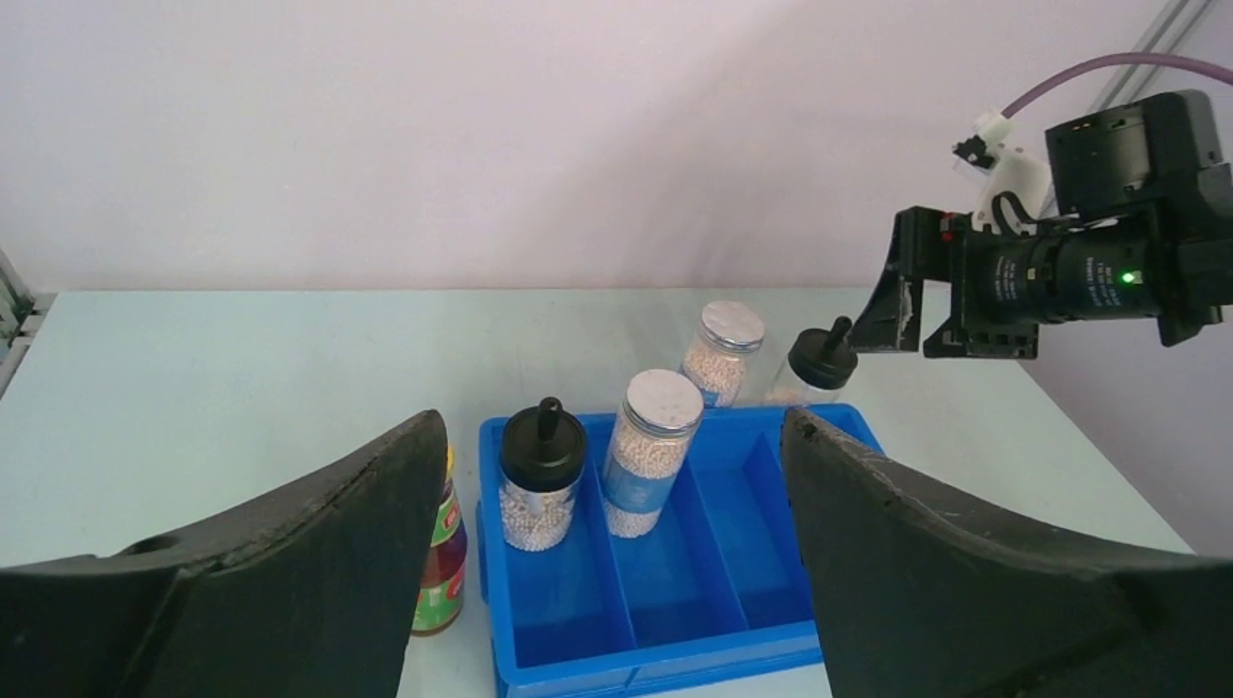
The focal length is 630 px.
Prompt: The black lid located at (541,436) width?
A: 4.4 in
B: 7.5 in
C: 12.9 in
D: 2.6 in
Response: D

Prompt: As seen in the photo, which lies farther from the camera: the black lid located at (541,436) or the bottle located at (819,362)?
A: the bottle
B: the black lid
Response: A

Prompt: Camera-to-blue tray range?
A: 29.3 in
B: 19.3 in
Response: B

